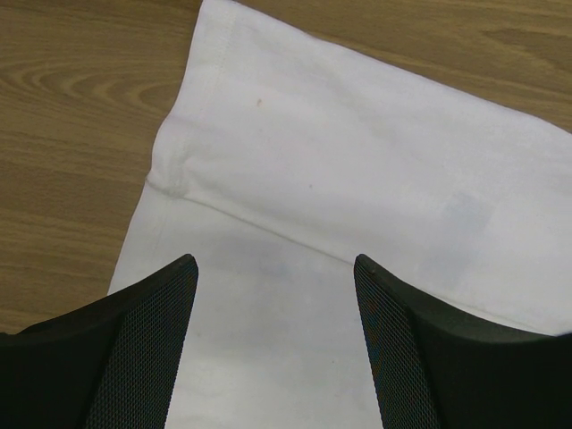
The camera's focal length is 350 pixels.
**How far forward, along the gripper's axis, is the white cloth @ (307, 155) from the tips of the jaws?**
Around 3.7 in

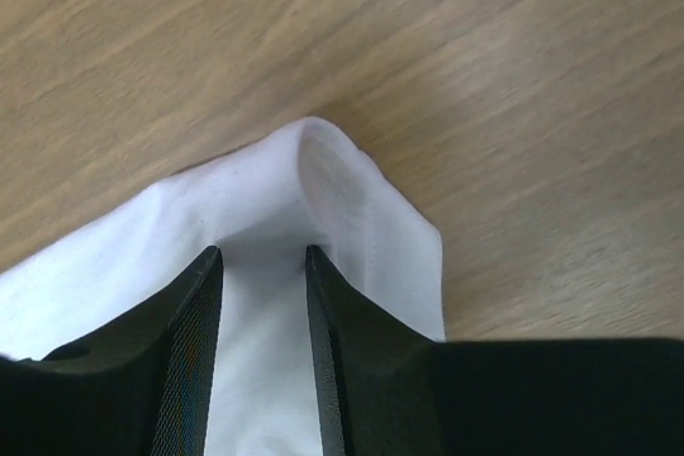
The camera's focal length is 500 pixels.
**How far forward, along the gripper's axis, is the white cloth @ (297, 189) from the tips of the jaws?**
Around 0.4 in

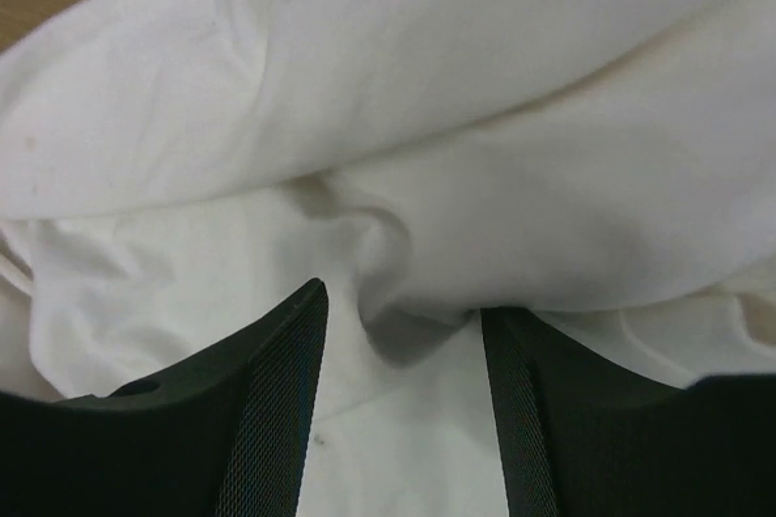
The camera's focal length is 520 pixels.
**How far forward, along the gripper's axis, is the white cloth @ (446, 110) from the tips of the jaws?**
Around 0.7 in

